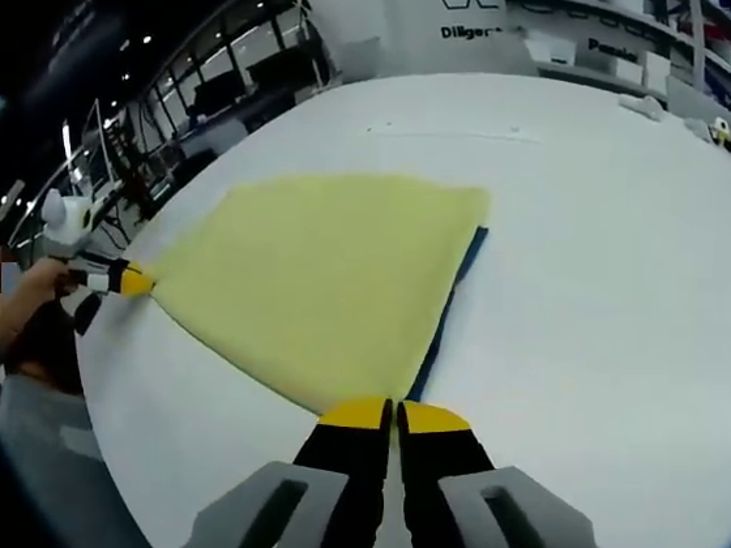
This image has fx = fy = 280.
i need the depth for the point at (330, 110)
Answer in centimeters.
61.5 centimeters

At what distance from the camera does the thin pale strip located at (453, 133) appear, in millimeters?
335 millimeters

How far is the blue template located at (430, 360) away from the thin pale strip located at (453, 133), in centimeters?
32.3 centimeters

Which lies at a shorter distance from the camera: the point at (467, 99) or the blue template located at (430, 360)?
the blue template located at (430, 360)

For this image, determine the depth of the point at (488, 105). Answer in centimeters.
40.9 centimeters

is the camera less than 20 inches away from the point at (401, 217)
yes

